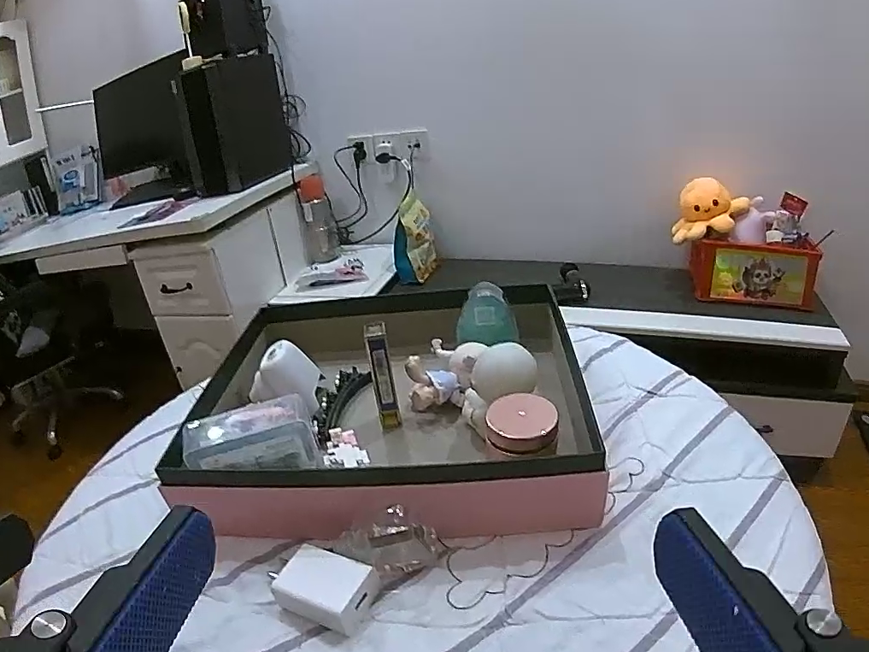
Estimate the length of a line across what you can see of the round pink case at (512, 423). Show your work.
True span ≈ 4.5 cm
Edges: (484, 423), (559, 423)
Span in the image = 559 − 484 = 75 px
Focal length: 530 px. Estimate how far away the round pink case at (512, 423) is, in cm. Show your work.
Depth = focal length × true span ÷ span in the image = 530 × 4.5 ÷ 75 = 31.8 cm
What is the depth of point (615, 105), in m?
1.182
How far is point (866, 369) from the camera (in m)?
1.260
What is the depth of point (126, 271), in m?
2.042
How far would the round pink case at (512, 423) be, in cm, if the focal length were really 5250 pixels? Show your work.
Depth = focal length × true span ÷ span in the image = 5250 × 4.5 ÷ 75 = 315.0 cm
